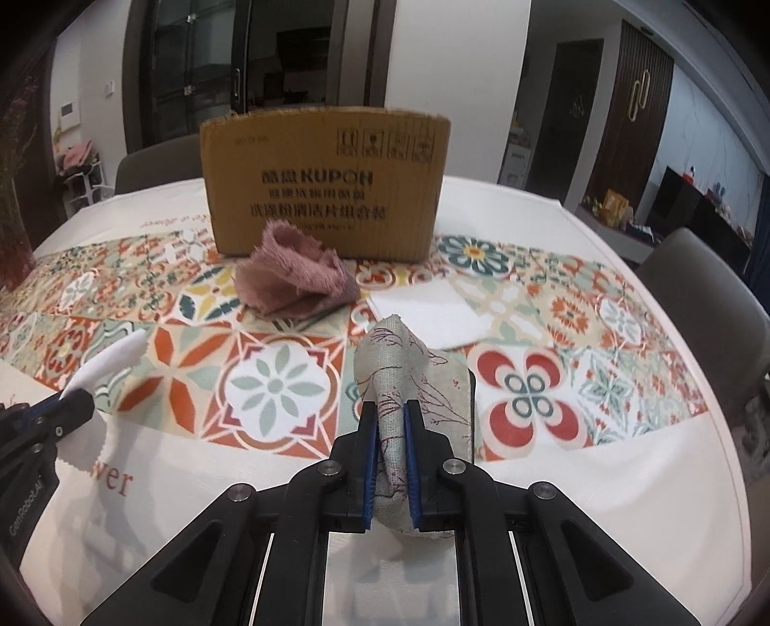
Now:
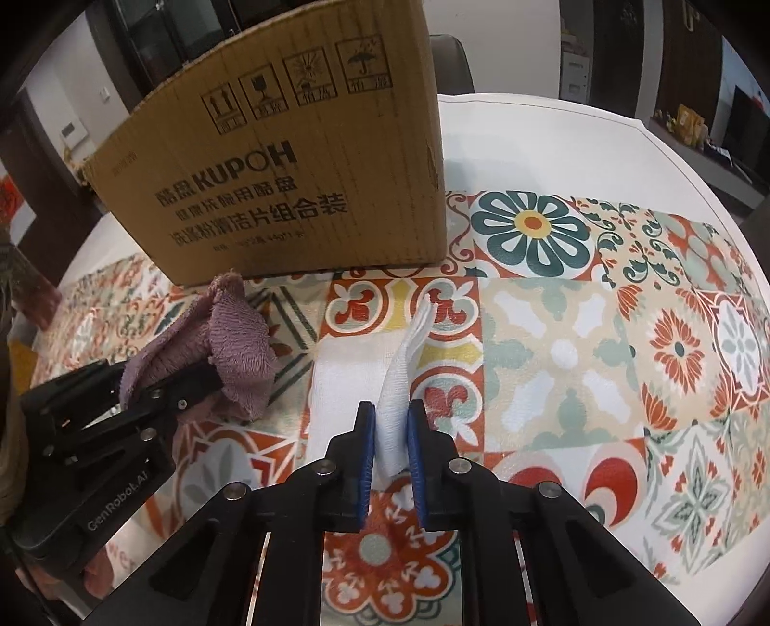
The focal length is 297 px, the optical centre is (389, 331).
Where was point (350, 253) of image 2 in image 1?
[375, 246]
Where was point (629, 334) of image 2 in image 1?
[535, 304]
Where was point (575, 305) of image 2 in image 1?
[501, 289]
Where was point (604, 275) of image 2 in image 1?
[518, 278]
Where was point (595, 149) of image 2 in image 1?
[517, 218]
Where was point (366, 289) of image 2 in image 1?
[381, 269]
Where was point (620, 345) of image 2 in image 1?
[530, 307]
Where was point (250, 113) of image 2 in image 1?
[361, 151]
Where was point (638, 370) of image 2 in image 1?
[543, 318]
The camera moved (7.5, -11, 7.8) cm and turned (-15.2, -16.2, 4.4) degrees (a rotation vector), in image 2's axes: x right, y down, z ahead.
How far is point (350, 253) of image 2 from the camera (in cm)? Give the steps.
In image 1: (375, 246)
Lens distortion: small
With the camera's turn undone = (375, 246) rotated by (15.2, 16.2, -4.4) degrees = (453, 145)
Disparity in y = 145 − 253 = -108 px
Pixels from centre = 145 − 331 = -186 px
Depth = (focal length × move down − pixels from centre × move ahead) / disparity = (297 × (-11) − (-186) × 7.8) / (-108) = (-3267 − (-1450.8)) / (-108) = -1816.2 / (-108) = 16.8 cm
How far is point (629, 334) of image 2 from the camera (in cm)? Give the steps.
In image 1: (535, 304)
Lens distortion: too large to triangulate
Depth ≈ 13.0 cm
